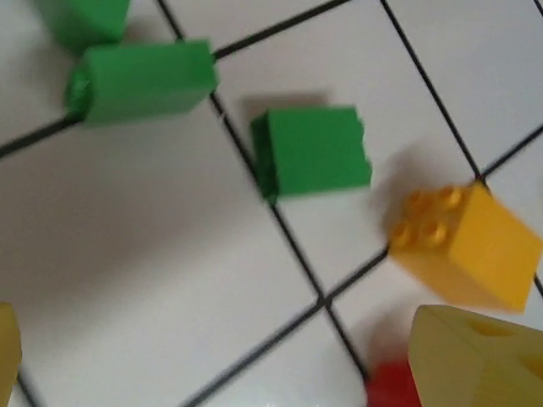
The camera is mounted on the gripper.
(1) Which way, right or left, should the green plastic block at (124, 83) be shifted to be centred horizontally in the image?
Solution: Right
(2) Horizontal direction for moving the green lego at (306, 147) to the green plastic block at (124, 83)? (left/right)
Solution: Left
(3) Which way does the green lego at (306, 147) have to go in the picture to reach the green plastic block at (124, 83)? Up or down?
Solution: Up
(4) Estimate the width of the green lego at (306, 147): is it above 2in? Write 1 for yes and 0 for no.
Solution: 0
